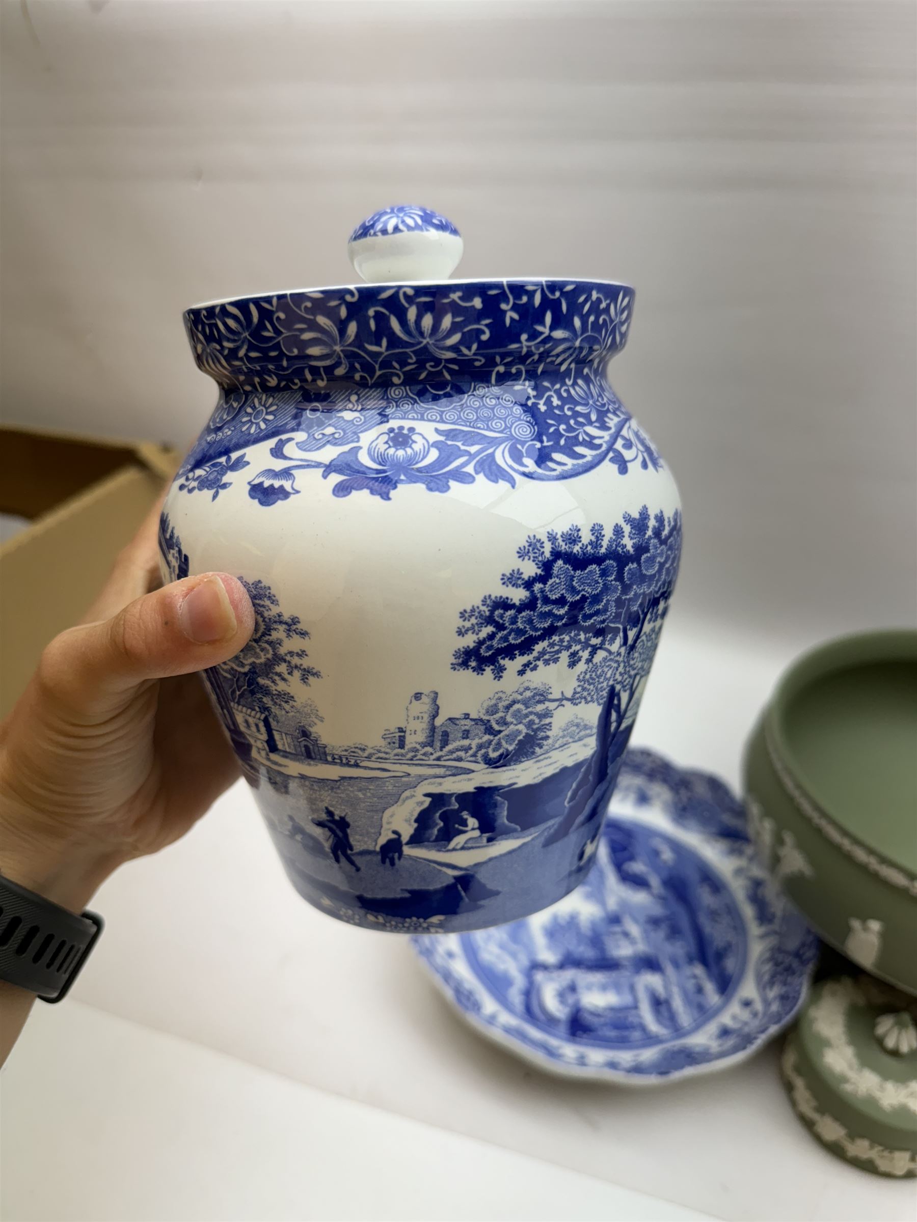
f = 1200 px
Q: How long is the blue and white ceramic jar near <429, 575> at its longest point?
Options: 52.2 centimetres | 20.3 centimetres | 32.6 centimetres
A: 20.3 centimetres
Q: Give me the width of the blue and white ceramic jar near <429, 575>, please.
Options: 14.2 centimetres | 26.4 centimetres | 49.1 centimetres | 7.7 centimetres
A: 14.2 centimetres
Q: I want to know how far the blue and white ceramic jar near <429, 575> is from the camera.
Options: 10.5 centimetres | 6.0 centimetres | 18.4 centimetres | 32.1 centimetres
A: 32.1 centimetres
